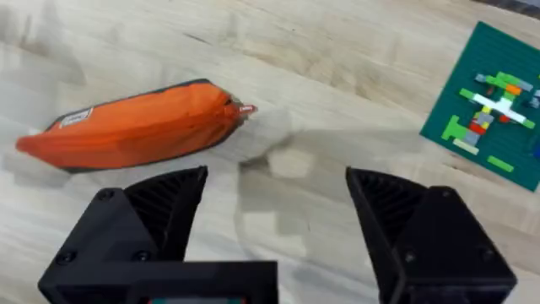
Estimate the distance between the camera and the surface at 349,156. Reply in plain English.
I'd estimate 395 millimeters.
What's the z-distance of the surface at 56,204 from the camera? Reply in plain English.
Roughly 406 millimeters from the viewpoint.
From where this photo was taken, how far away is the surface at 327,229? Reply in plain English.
Maybe 398 millimeters.
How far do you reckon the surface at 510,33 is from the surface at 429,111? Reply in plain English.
Around 139 millimeters, point to point.
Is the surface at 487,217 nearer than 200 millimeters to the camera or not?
No
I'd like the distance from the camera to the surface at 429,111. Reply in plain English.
Its depth is about 391 millimeters.
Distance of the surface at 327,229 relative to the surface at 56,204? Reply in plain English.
Roughly 357 millimeters in a straight line.
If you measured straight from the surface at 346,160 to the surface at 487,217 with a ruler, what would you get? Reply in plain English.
It's about 193 millimeters.
